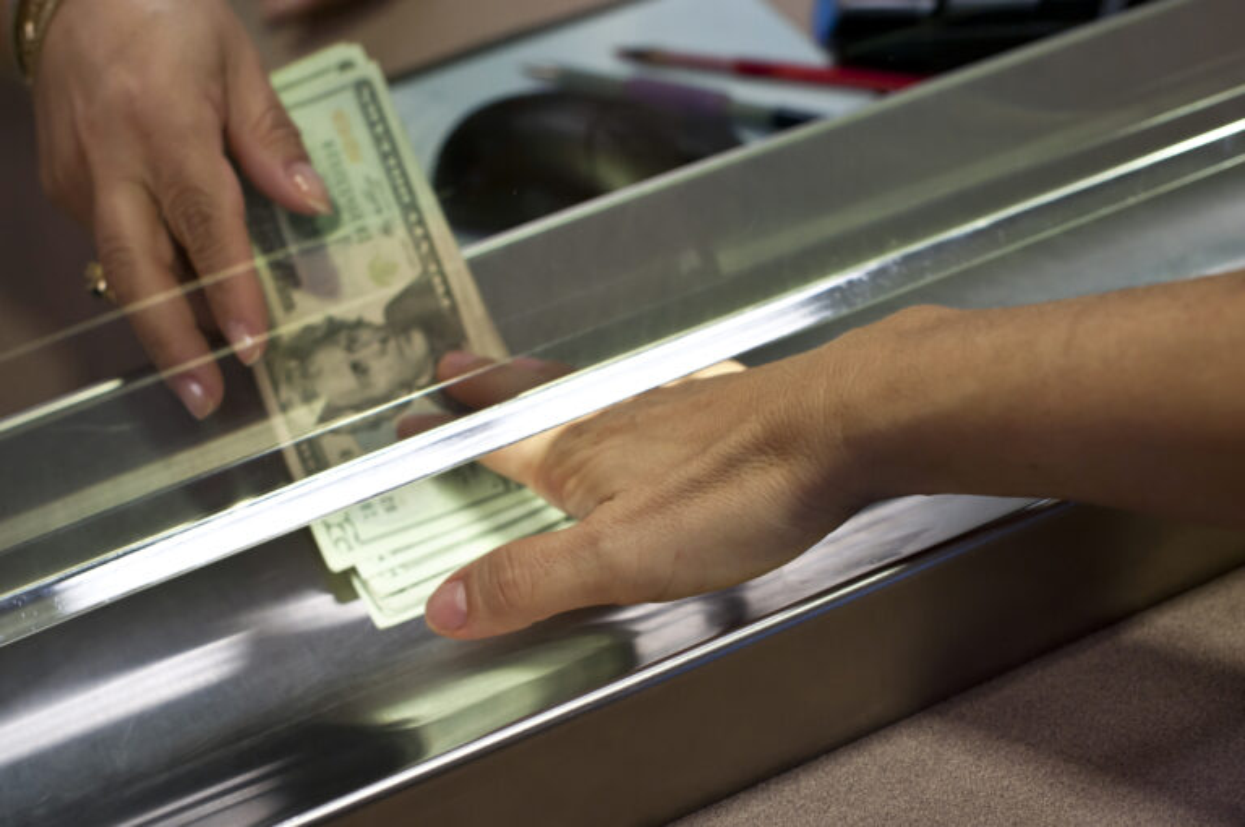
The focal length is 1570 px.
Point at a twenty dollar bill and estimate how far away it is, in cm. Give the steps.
Location: (375, 338)
Edges: (326, 51), (419, 610)
Apparent size = sqrt((419 - 326)^2 + (610 - 51)^2) = 567 px
Physical size ≈ 14.8 cm
Distance = focal length * physical size / apparent size = 1570 * 14.8 / 567 = 41.0 cm
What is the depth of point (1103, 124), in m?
0.432
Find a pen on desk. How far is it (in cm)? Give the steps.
Location: (777, 68)
Edges: (618, 52), (919, 81)
Apparent size = sqrt((919 - 618)^2 + (81 - 52)^2) = 302 px
Physical size ≈ 10.4 cm
Distance = focal length * physical size / apparent size = 1570 * 10.4 / 302 = 54.1 cm
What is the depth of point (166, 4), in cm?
44.1
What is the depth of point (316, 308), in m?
0.395
